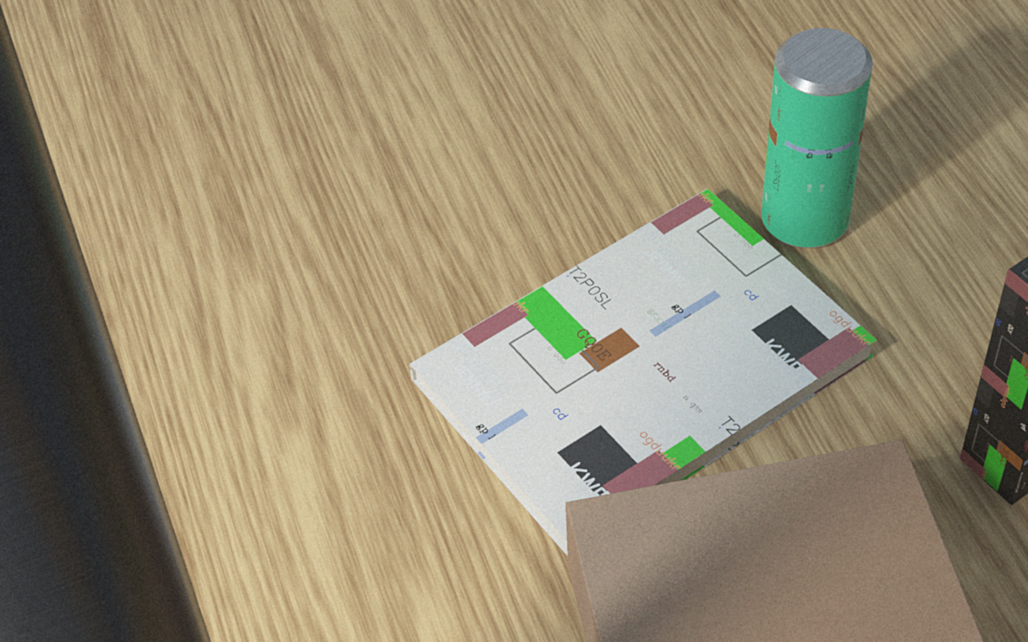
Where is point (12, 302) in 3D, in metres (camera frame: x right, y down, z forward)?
(-0.129, -0.005, 0.474)

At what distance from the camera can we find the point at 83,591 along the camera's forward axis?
0.538m

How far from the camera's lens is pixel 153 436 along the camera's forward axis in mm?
1029

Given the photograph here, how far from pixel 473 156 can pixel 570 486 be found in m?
0.268

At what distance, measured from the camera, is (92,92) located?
1206 millimetres

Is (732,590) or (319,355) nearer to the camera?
(732,590)

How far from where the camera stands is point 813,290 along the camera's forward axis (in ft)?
3.456

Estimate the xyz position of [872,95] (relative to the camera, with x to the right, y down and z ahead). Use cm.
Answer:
(22.9, -14.4, 117.2)

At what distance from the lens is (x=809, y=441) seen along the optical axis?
1.007 meters

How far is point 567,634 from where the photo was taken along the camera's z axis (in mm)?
939

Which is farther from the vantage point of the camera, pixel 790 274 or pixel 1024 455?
pixel 790 274

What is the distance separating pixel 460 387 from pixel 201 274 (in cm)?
18.9

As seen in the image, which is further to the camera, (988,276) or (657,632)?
(988,276)

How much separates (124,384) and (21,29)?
2.524 ft

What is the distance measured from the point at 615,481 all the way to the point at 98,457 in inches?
19.34

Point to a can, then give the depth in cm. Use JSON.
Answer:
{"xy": [814, 136], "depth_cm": 101.6}

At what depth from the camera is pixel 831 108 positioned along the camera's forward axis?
0.999 metres

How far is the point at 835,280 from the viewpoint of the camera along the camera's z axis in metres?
1.078
